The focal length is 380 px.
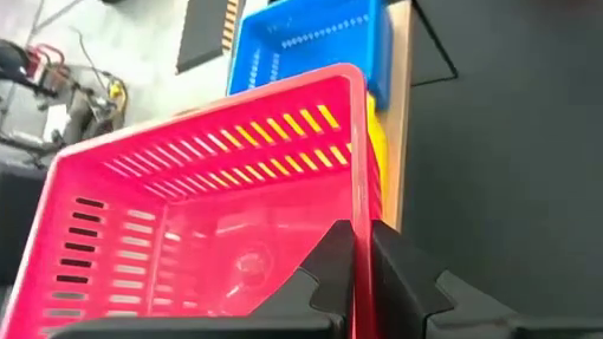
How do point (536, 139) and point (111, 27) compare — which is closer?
point (536, 139)

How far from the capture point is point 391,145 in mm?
327

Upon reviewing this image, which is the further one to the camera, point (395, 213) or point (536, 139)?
point (536, 139)

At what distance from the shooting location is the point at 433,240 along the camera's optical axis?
1.396 ft

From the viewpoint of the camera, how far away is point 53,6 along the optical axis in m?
3.978

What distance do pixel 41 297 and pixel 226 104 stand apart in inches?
4.44

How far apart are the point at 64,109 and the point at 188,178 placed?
11.265 feet

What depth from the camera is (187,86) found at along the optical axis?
2.389m

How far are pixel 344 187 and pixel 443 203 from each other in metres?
0.301

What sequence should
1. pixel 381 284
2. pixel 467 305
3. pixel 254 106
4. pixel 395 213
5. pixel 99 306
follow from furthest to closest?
pixel 395 213 > pixel 99 306 > pixel 254 106 > pixel 381 284 > pixel 467 305

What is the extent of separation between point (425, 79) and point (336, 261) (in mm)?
458

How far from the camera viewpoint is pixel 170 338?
0.036 m

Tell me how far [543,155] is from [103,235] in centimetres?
39.8

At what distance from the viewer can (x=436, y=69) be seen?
480 millimetres

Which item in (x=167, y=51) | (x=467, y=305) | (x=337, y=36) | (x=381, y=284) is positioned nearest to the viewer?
(x=467, y=305)

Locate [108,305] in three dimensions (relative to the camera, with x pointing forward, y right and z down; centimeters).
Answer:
(18.3, -9.0, 6.4)

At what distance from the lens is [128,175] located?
19.2 centimetres

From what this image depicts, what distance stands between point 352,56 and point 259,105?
235 millimetres

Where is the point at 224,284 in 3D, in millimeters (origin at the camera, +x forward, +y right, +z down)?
(183, -36, 54)

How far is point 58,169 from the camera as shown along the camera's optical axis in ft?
0.593

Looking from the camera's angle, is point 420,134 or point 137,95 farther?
point 137,95

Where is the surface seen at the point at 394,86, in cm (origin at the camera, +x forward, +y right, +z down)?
(34.0, 8.4, -7.4)

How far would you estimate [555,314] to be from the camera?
0.339m
